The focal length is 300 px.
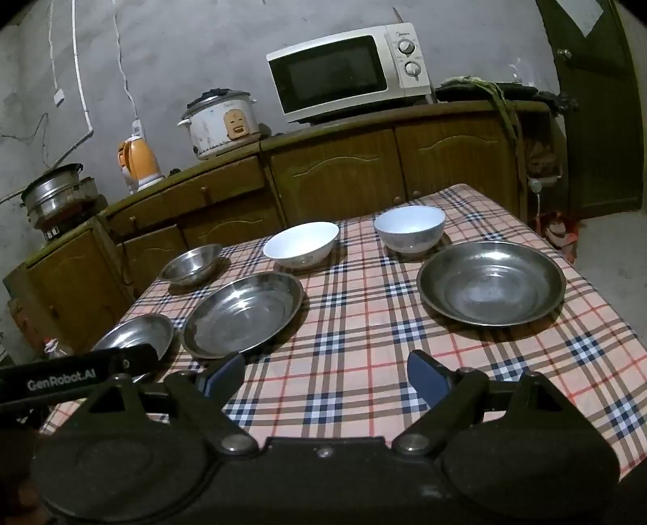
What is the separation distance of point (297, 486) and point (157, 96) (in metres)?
1.666

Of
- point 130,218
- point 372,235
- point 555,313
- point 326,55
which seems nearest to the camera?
point 555,313

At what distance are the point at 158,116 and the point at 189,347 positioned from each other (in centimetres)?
135.9

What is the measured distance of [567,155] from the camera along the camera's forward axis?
41.29 inches

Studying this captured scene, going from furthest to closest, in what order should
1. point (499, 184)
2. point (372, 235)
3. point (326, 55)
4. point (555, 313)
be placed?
point (499, 184) > point (326, 55) > point (372, 235) > point (555, 313)

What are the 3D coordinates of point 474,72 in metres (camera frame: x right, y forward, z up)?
(0.648, 0.944, 0.908)

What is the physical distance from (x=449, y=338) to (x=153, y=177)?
118.5 centimetres

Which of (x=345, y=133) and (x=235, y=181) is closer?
(x=345, y=133)

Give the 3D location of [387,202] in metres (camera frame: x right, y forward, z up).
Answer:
(0.183, 0.836, 0.234)

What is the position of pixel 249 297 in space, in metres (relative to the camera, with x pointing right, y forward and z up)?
(-0.133, 0.521, -0.026)

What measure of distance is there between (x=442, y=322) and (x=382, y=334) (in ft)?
0.250

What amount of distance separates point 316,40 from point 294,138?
327 mm

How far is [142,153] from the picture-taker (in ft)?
3.155

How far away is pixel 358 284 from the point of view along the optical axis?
480 mm

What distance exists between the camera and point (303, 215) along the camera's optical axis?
890 mm

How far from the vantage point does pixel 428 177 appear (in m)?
0.782

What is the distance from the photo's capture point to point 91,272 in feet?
3.205

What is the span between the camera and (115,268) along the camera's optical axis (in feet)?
3.424

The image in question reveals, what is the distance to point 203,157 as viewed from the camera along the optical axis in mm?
976

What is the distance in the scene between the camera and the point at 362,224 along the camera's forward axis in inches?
26.02

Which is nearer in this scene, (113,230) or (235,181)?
(235,181)

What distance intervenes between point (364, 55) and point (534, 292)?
76.9 centimetres
